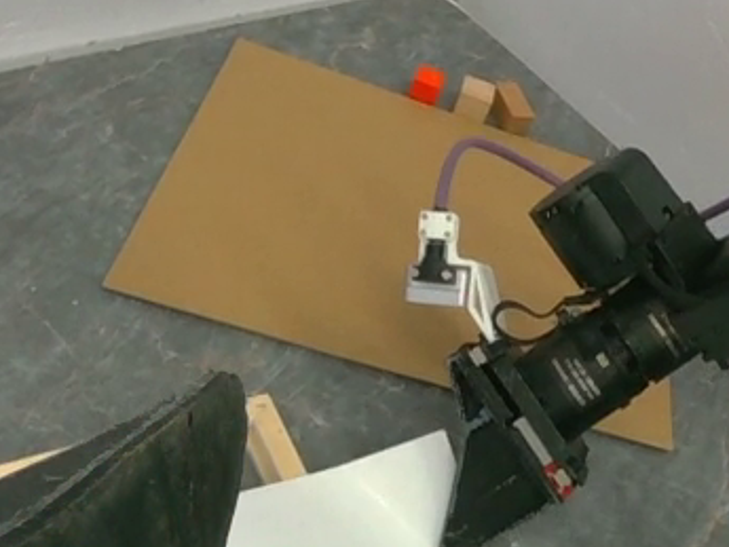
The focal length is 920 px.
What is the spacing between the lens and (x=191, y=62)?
79.1 centimetres

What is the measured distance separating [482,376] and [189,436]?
37.6cm

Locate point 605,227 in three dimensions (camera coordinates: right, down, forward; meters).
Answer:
(0.124, -0.024, 0.457)

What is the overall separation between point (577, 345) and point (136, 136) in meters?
0.395

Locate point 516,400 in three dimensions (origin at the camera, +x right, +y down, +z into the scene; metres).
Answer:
(0.081, 0.067, 0.479)

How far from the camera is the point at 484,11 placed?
995mm

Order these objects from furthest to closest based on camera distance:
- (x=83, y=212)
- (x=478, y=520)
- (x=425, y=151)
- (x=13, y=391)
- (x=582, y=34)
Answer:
(x=582, y=34), (x=425, y=151), (x=83, y=212), (x=13, y=391), (x=478, y=520)

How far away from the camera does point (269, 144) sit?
2.437 feet

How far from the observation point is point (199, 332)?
0.614m

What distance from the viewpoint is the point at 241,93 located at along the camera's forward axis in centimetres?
77.6

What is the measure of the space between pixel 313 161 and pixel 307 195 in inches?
1.55

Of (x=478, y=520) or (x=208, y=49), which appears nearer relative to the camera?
(x=478, y=520)

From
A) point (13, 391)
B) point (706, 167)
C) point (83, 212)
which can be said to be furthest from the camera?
point (706, 167)

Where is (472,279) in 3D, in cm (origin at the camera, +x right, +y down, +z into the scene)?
(6.1, 0.4, 50.8)

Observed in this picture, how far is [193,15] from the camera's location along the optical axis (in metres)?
0.828

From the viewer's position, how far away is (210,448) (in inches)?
5.40

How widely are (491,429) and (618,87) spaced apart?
1.680 feet

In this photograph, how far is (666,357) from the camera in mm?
466

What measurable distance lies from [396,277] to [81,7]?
337mm

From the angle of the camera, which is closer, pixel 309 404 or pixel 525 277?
pixel 309 404

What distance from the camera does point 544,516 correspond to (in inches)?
22.83

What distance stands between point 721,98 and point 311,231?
0.406 meters

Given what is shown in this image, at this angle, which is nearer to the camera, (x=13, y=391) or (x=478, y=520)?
(x=478, y=520)
